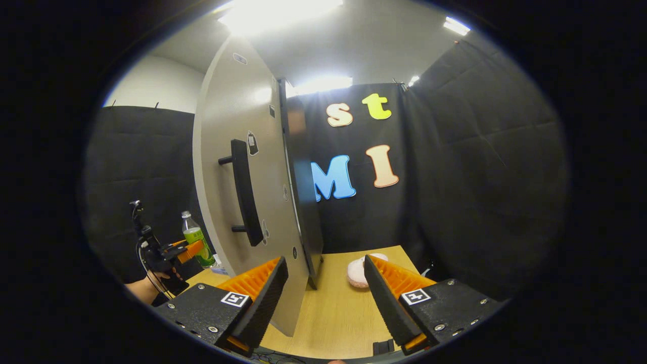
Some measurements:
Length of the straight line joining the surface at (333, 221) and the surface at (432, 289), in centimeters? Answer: roughly 95 cm
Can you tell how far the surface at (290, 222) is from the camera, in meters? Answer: The depth is 0.42 m.
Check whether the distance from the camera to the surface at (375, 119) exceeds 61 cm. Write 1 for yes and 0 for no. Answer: 1
